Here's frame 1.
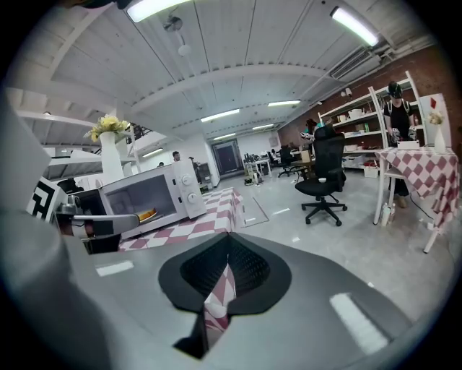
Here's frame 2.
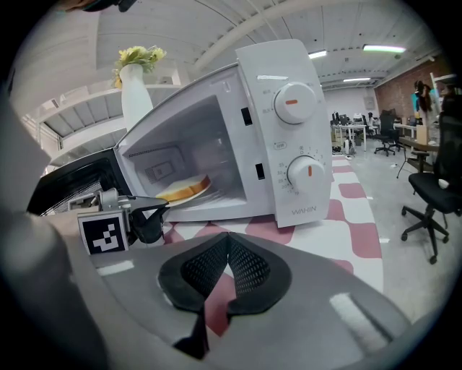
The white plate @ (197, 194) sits 23cm from the camera.
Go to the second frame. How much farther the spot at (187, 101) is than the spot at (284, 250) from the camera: 7cm.
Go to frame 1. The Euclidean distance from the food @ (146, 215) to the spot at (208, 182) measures 428cm.
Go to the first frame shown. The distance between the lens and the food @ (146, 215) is 39cm.
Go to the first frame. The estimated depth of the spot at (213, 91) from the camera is 233cm.
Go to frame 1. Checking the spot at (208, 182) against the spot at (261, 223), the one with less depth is the spot at (261, 223).
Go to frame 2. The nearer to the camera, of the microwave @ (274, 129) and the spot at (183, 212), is the microwave @ (274, 129).
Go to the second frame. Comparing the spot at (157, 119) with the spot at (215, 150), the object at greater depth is the spot at (215, 150).
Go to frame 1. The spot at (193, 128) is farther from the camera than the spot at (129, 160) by 304cm.
